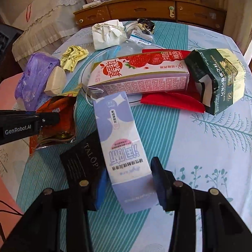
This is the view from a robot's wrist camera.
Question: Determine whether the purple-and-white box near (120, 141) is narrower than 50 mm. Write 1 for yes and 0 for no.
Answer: 1

